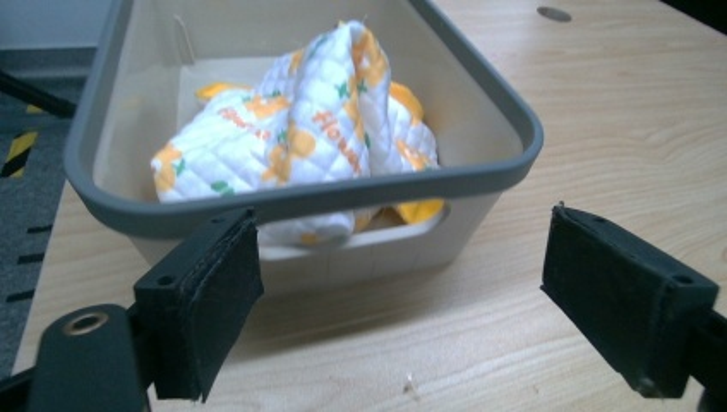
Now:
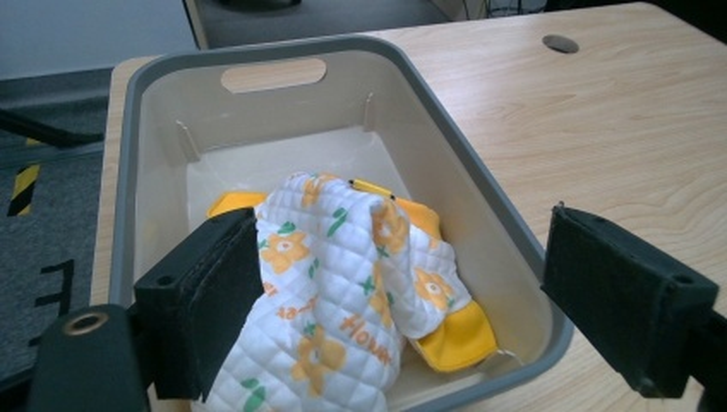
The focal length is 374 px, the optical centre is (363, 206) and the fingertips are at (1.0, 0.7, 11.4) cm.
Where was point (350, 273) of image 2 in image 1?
[326, 77]
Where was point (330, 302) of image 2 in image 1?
[305, 101]
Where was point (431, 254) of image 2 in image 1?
[411, 131]
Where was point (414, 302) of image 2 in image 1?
[389, 144]
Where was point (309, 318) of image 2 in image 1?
[283, 125]
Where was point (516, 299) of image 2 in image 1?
[492, 155]
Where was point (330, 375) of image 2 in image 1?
[298, 162]
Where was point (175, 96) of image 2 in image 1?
out of view
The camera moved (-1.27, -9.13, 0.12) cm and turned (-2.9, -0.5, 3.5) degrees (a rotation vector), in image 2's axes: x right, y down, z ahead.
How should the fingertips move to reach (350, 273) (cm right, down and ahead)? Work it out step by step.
Match in image 1: (326, 77)
Lens distortion: small
Corrected for the turn = (326, 77) rotated by (2.9, 0.5, -3.5) degrees = (320, 58)
Shift in y = 58 - 273 = -215 px
Pixels from centre = 58 - 206 = -148 px
Depth = (focal length * move down - pixels from centre * move ahead) / shift = (374 * (-9.13) - (-148) * 0.12) / (-215) = (-3414.62 - (-17.76)) / (-215) = -3396.86 / (-215) = 15.8 cm
Right of the camera = (x - centre x) * depth / focal length = (350 - 363) * 15.8 / 374 = -0.5 cm
Down from the camera = (y - centre y) * depth / focal length = (273 - 206) * 15.8 / 374 = 2.8 cm
From the fingertips = (right, down, depth) - fingertips = (-0.5, 2.8, 15.8) - (1.0, 0.7, 11.4) = (-1.5, 2.1, 4.4) cm
Between the fingers? no
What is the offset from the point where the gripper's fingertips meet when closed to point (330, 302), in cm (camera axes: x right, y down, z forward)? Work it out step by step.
Match in image 1: (305, 101)
Lens distortion: small
Corrected for the turn = (305, 101) rotated by (2.9, 0.5, -3.5) degrees = (300, 84)
Shift in y = 84 - 302 = -218 px
Pixels from centre = 84 - 206 = -122 px
Depth = (focal length * move down - pixels from centre * move ahead) / shift = (374 * (-9.13) - (-122) * 0.12) / (-218) = (-3414.62 - (-14.64)) / (-218) = -3399.98 / (-218) = 15.6 cm
Right of the camera = (x - centre x) * depth / focal length = (330 - 363) * 15.6 / 374 = -1.4 cm
Down from the camera = (y - centre y) * depth / focal length = (302 - 206) * 15.6 / 374 = 4.0 cm
From the fingertips = (right, down, depth) - fingertips = (-1.4, 4.0, 15.6) - (1.0, 0.7, 11.4) = (-2.4, 3.3, 4.2) cm
Between the fingers? no
